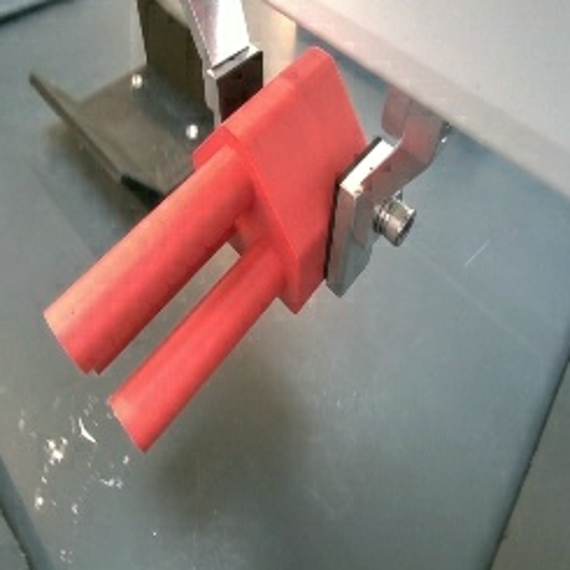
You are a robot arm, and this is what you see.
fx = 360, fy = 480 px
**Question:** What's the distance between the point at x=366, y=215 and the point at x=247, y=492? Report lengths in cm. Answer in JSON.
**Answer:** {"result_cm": 12.2}

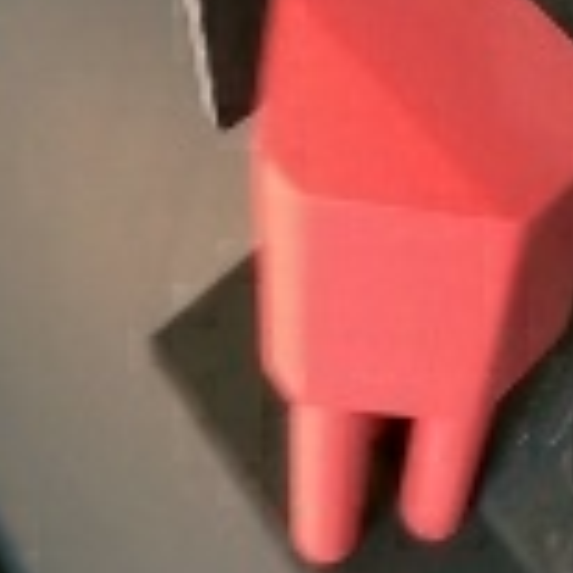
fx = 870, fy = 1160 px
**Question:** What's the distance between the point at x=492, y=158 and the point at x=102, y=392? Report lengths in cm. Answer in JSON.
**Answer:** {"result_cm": 20.1}

